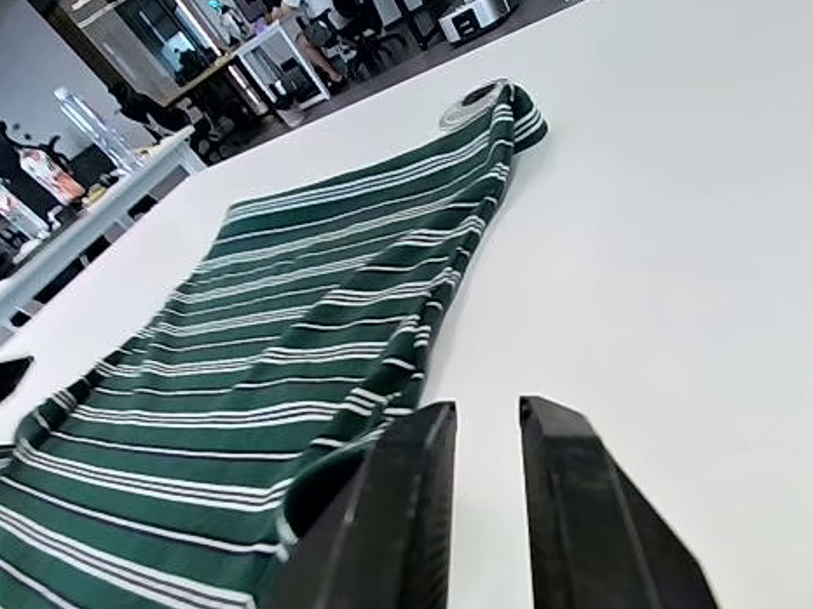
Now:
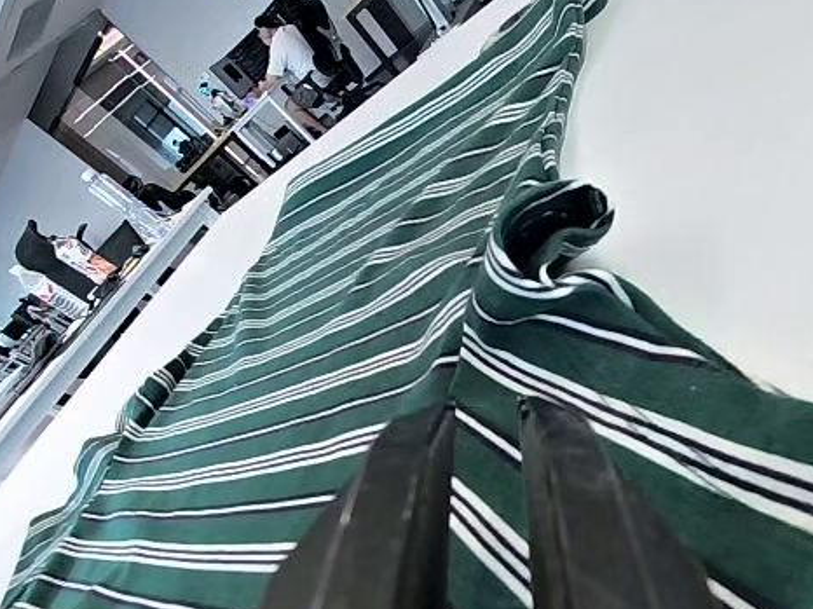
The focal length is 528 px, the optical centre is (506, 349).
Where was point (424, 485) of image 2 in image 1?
on the gripper
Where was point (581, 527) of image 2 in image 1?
on the gripper
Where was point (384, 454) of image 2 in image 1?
on the gripper
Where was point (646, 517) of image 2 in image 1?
on the gripper
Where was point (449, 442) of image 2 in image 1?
on the gripper
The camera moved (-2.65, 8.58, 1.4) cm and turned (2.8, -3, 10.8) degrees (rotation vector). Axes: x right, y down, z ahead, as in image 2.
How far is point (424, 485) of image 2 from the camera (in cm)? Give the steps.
In image 1: it moves with the camera, so can't triangulate
Depth by eye ≈ 7.2 cm
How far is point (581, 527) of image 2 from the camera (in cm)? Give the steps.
In image 1: it moves with the camera, so can't triangulate
Depth by eye ≈ 6.5 cm
